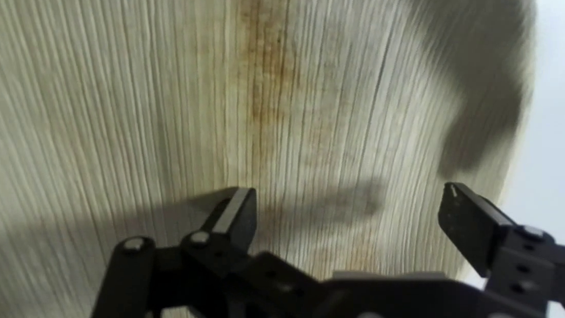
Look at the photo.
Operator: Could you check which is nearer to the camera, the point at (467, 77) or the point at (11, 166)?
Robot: the point at (11, 166)
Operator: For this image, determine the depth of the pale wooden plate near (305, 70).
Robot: 13.9 cm
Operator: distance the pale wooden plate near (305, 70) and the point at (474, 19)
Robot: 7.7 cm
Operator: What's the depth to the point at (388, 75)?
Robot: 14.9 cm
